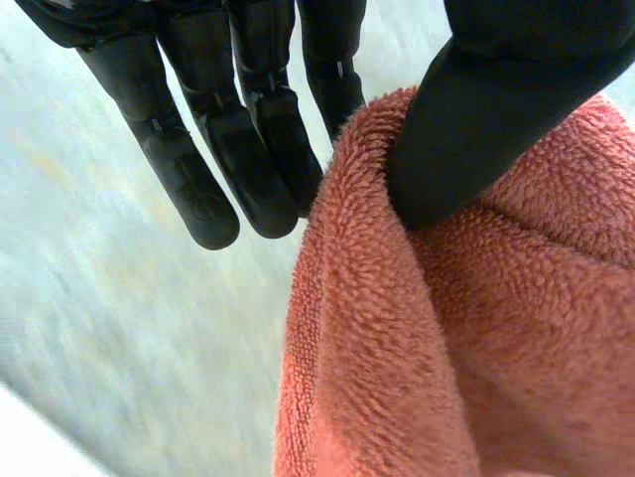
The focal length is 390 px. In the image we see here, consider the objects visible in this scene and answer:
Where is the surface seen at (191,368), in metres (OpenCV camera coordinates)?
(-0.154, 0.153, 0.472)

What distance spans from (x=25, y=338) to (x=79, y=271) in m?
0.097

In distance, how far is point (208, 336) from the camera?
0.479 meters

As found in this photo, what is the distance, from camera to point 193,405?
0.465 meters

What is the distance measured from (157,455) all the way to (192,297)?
187 mm

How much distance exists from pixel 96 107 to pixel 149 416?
0.399 m

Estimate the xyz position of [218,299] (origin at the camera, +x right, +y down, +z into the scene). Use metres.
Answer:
(-0.125, 0.072, 0.487)

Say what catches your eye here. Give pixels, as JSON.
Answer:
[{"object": "towel", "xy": [446, 349]}]

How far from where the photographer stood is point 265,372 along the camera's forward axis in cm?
47.9

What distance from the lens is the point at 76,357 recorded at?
1.516 feet

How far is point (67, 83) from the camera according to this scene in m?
0.512

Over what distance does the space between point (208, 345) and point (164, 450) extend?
0.130m

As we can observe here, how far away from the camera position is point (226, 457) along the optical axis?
0.459m

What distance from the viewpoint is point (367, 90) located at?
0.550 metres

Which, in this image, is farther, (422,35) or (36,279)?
(422,35)

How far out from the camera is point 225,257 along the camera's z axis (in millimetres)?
496

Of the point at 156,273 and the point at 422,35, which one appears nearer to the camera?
the point at 156,273
